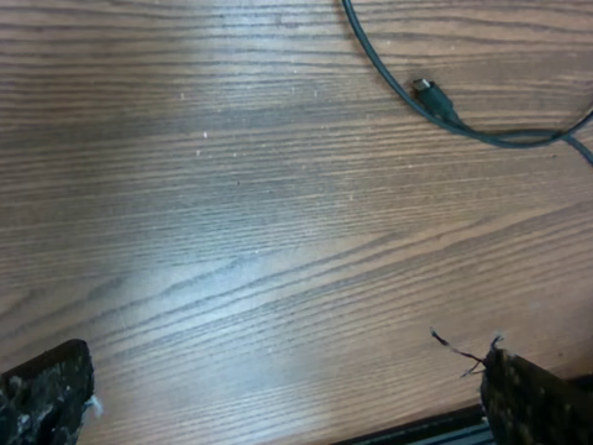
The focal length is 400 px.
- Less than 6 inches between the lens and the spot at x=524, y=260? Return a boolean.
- False
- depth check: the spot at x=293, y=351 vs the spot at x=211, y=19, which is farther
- The spot at x=293, y=351.
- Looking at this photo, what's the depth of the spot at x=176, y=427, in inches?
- Around 11.9 inches.
